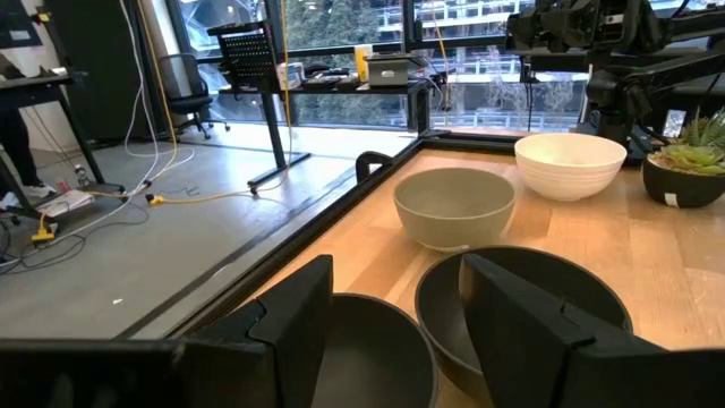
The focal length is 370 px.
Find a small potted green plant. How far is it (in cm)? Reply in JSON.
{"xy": [683, 169], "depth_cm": 48.5}
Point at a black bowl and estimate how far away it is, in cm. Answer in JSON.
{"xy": [560, 277], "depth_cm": 33.0}
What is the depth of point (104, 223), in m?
2.540
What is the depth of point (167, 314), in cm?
166.1
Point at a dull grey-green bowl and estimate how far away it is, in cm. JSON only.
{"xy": [454, 202], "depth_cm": 52.2}
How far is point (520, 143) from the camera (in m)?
0.588
